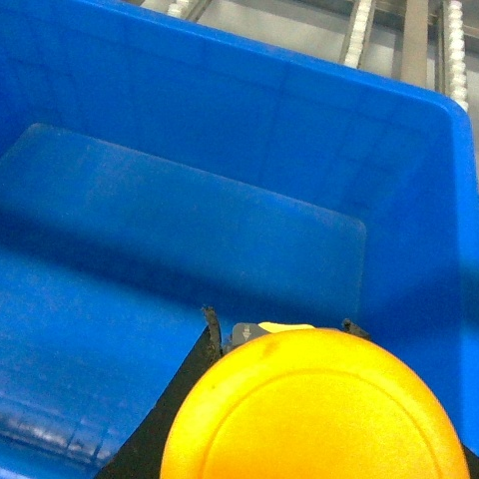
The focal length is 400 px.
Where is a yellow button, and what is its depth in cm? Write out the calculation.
Pixel: (313, 413)
Endpoints: (184, 404), (439, 404)
Size in the image = 439 - 184 = 255 px
True size ≈ 4.1 cm
Distance from the camera = focal length × true size / size in the image = 400 × 4.1 / 255 = 6.4 cm
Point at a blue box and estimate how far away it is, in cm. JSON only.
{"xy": [115, 250], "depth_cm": 38.1}
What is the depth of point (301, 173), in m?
0.398
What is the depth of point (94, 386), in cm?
31.7
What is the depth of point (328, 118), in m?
0.337
